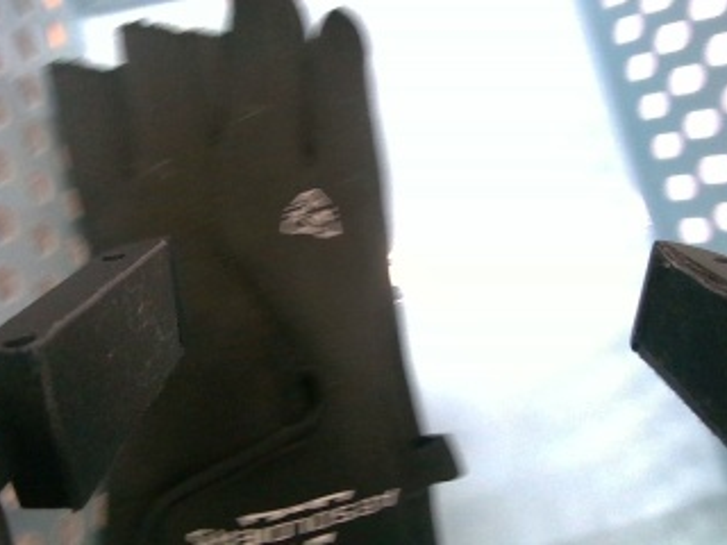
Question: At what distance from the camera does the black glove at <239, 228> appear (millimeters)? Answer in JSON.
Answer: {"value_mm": 130}

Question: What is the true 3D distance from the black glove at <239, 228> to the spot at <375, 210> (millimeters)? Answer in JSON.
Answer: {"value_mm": 40}

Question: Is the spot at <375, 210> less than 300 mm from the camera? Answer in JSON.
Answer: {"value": true}

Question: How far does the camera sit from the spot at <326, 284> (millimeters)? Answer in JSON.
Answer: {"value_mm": 134}

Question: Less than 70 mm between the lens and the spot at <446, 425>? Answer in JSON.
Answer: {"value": false}

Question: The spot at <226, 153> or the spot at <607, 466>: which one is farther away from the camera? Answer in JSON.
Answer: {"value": "spot at <607, 466>"}

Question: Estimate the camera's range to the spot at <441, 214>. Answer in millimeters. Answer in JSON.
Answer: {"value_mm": 171}

